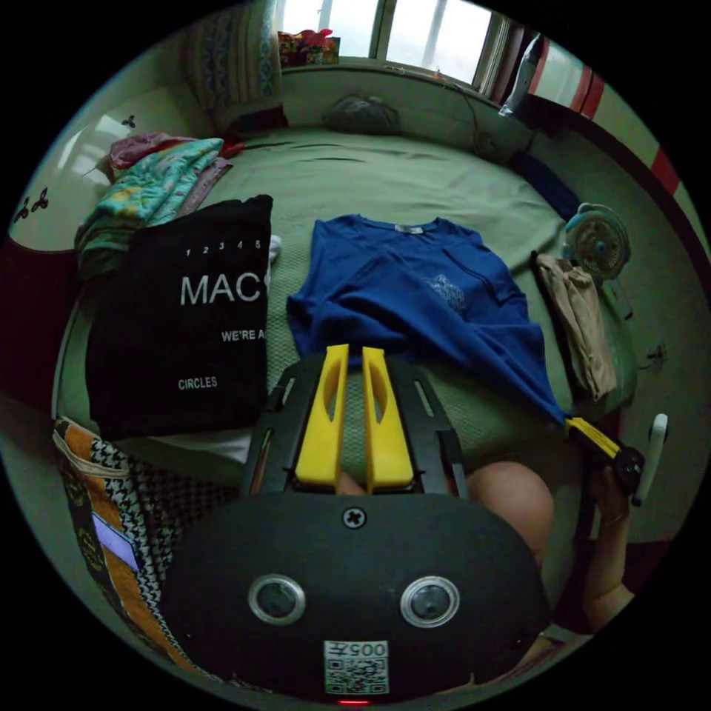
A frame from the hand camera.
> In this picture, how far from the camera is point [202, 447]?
I'd estimate 0.238m.
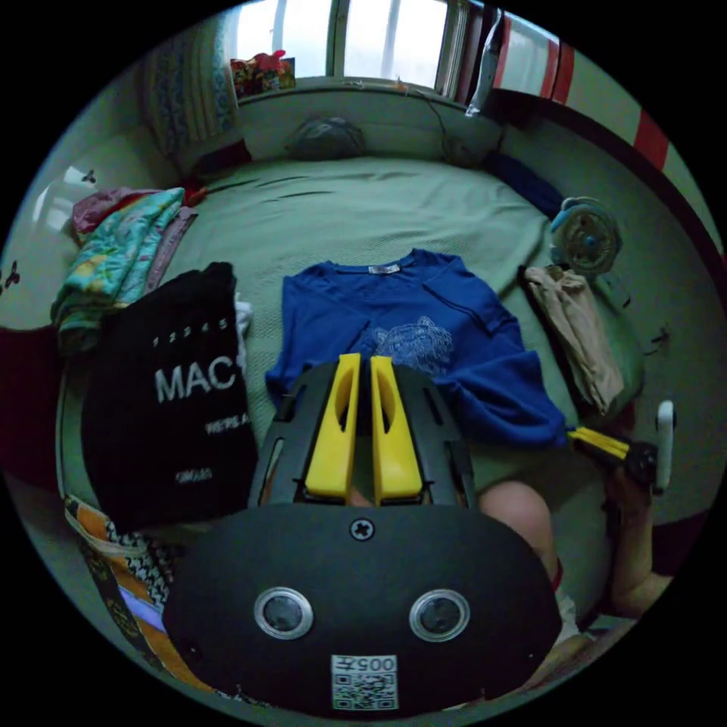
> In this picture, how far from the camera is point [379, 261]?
I'd estimate 0.427m.
